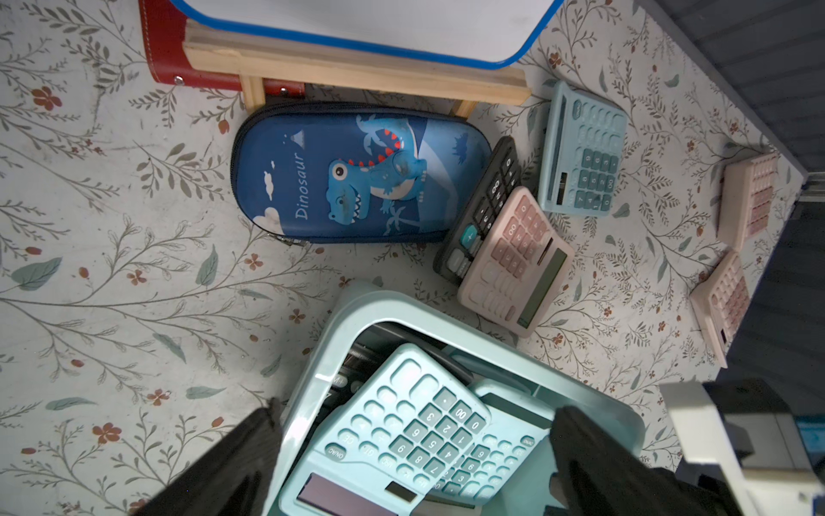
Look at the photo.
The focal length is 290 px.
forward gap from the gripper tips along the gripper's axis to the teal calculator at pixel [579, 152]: 27.7 centimeters
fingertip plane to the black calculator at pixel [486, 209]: 17.1 centimeters
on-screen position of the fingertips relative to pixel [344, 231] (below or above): below
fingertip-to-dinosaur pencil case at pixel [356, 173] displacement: left: 4.5 centimeters, up: 3.8 centimeters, forward: 18.0 centimeters
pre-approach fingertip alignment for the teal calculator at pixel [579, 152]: right: 18.9 centimeters, up: 4.0 centimeters
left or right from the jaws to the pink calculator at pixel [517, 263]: right
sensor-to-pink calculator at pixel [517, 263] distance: 30.1 centimeters
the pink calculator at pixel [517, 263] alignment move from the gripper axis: right: 11.0 centimeters, down: 5.3 centimeters
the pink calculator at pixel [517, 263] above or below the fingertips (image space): above
